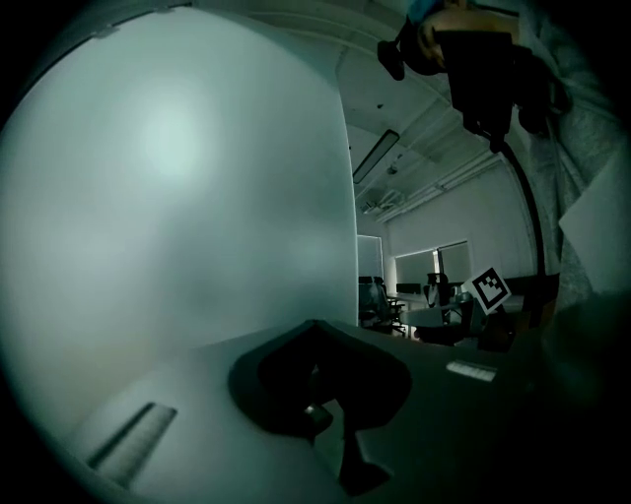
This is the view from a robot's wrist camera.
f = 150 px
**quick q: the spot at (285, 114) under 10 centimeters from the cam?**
No

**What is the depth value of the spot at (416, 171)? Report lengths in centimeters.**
265.3 centimeters

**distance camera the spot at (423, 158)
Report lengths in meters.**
2.173 meters

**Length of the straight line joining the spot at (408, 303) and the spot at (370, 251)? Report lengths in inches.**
64.4 inches

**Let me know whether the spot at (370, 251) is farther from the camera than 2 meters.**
Yes

